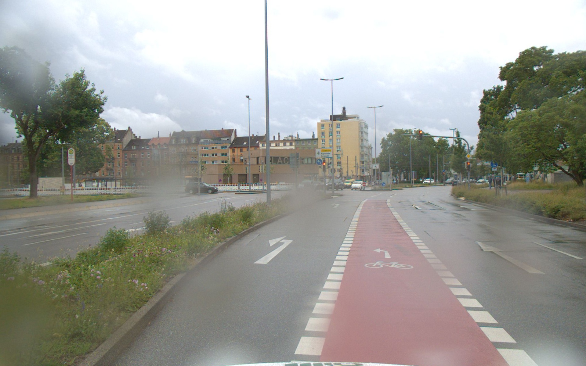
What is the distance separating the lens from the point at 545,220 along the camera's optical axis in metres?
20.6

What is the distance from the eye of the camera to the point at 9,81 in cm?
3594

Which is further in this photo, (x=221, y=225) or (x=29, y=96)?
(x=29, y=96)

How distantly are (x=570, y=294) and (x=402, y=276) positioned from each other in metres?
2.56

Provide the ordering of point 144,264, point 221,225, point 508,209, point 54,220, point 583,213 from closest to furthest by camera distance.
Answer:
point 144,264 → point 221,225 → point 583,213 → point 54,220 → point 508,209

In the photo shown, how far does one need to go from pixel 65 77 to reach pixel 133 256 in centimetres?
3527

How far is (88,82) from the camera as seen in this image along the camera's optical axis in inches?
1542

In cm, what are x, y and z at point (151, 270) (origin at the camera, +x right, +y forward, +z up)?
(-219, 737, -129)

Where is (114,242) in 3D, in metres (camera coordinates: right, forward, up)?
(-3.53, 9.48, -1.15)

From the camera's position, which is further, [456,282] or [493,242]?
[493,242]

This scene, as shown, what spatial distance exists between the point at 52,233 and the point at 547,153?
4198cm

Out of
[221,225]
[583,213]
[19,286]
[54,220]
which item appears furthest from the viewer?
[54,220]

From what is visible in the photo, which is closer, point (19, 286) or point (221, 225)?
point (19, 286)

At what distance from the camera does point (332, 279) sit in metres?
7.88

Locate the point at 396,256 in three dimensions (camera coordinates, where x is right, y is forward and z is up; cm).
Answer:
(207, 1041, -154)

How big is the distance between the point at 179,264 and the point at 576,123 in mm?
16263

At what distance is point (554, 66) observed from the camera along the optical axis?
70343 millimetres

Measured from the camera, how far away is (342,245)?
12.1m

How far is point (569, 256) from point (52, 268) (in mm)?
10038

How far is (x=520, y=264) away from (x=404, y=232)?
5.84m

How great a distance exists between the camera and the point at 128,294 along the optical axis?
18.5ft

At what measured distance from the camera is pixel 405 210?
26.6 meters

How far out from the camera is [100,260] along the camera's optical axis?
27.9 feet
